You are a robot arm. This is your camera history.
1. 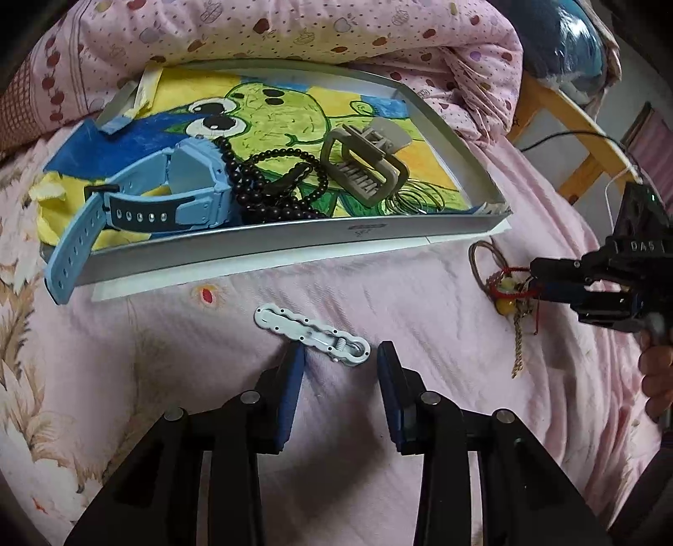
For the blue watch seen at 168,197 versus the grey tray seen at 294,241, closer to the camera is the blue watch.
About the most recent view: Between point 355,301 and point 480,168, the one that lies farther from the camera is point 480,168.
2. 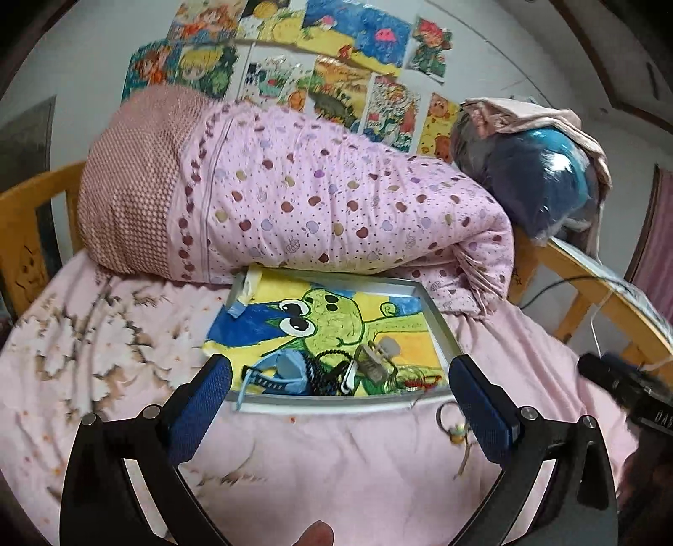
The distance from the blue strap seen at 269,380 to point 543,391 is 45 centimetres.
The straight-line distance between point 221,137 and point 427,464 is 57 centimetres.
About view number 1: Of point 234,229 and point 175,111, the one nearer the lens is point 234,229.
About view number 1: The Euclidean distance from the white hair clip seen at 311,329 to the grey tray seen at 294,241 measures 5 centimetres.
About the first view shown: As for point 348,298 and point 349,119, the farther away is point 349,119.
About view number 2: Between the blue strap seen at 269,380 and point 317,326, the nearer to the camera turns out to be the blue strap seen at 269,380.
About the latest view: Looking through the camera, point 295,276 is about 46 centimetres away.
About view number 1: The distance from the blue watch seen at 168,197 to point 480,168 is 27 centimetres.
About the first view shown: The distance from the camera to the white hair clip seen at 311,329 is 12 centimetres.
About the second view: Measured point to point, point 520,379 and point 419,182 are 40 centimetres apart.
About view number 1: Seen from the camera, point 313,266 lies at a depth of 14 centimetres.
